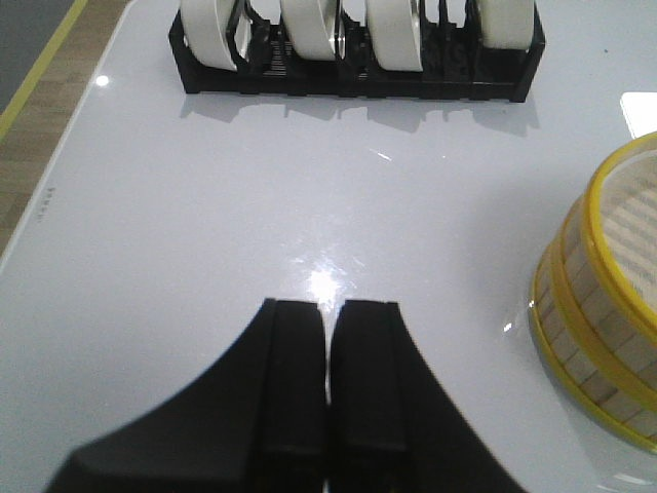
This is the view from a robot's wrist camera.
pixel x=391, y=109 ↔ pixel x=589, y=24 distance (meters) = 0.31
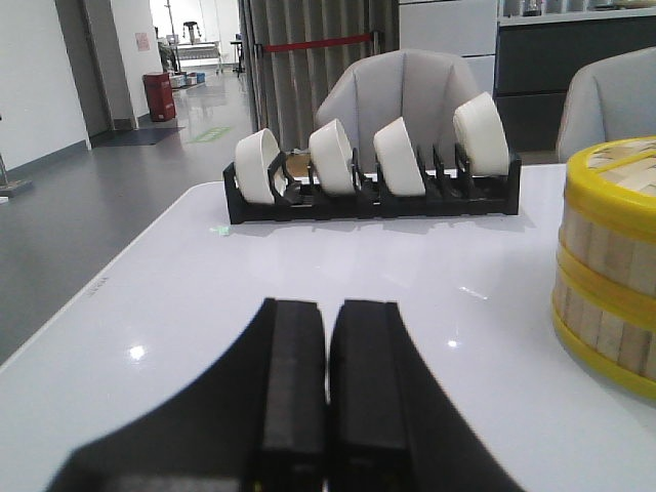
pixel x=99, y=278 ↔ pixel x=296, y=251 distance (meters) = 0.23
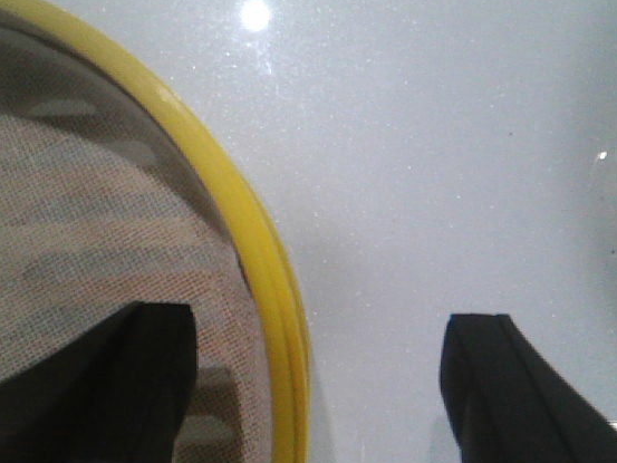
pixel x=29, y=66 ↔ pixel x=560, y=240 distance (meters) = 0.17
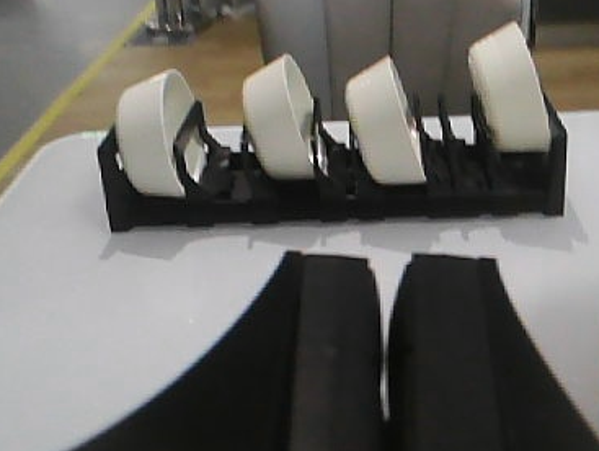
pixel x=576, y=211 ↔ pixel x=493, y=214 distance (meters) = 0.08
